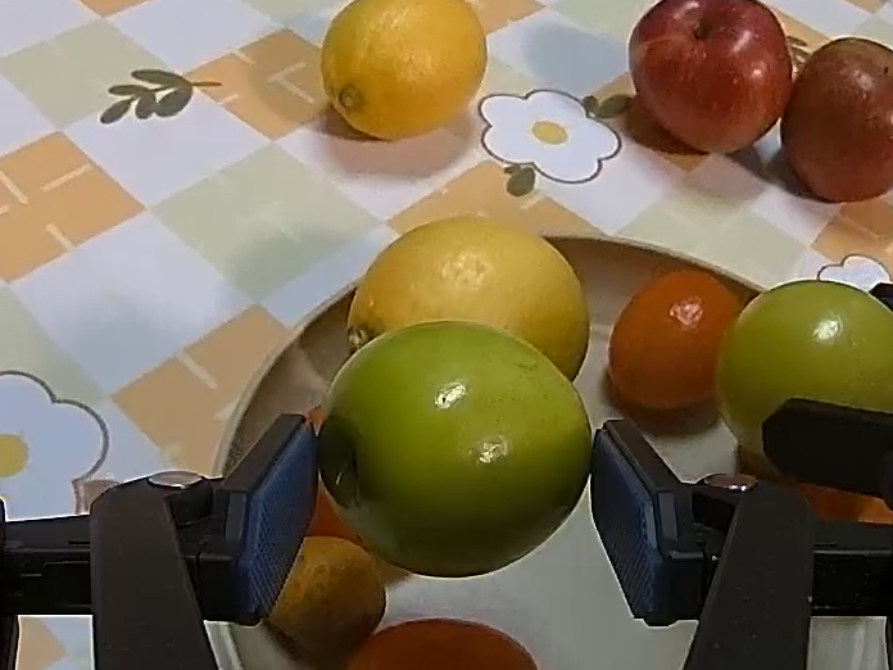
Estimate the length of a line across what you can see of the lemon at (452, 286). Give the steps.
Actual size ≈ 5.7 cm
Edge pixels: (367, 271), (588, 310)
Size in the image = √((588 - 367)² + (310 - 271)²) = 224 px
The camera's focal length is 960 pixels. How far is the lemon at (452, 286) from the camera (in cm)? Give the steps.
Distance = focal length · actual size / size in the image = 960 · 5.7 / 224 = 24.4 cm
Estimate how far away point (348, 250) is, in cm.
30.9
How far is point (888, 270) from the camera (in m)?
0.341
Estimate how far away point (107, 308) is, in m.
0.276
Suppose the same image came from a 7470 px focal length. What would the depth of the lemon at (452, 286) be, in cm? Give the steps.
Distance = focal length · actual size / size in the image = 7470 · 5.7 / 224 = 190.1 cm
